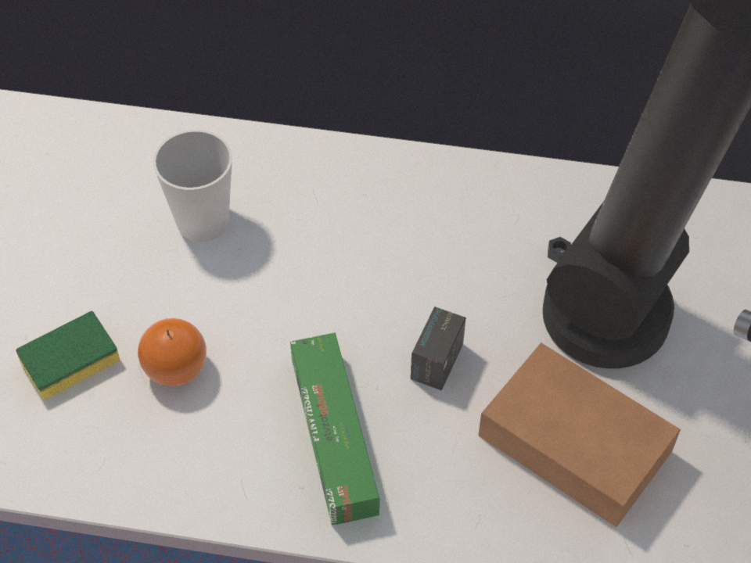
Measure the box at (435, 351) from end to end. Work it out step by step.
Actual size ≈ 8.2 cm
Endpoints: (421, 382), (453, 313)
Apparent size = sqrt((453 - 421)^2 + (382 - 313)^2) = 76 px
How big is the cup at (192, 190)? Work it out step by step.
Actual size ≈ 13.0 cm
Endpoints: (192, 130), (192, 240)
Apparent size = 240 - 130 = 110 px
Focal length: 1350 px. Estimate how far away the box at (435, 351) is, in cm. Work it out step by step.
Depth = focal length * actual size / apparent size = 1350 * 8.2 / 76 = 145.7 cm
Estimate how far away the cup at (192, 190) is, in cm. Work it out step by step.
Depth = focal length * actual size / apparent size = 1350 * 13.0 / 110 = 159.5 cm
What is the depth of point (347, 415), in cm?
140.6
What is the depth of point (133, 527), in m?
1.38
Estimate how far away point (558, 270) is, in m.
1.41
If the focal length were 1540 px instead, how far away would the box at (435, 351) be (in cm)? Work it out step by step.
Depth = focal length * actual size / apparent size = 1540 * 8.2 / 76 = 166.2 cm
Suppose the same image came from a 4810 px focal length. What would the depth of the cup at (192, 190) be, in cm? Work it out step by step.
Depth = focal length * actual size / apparent size = 4810 * 13.0 / 110 = 568.5 cm
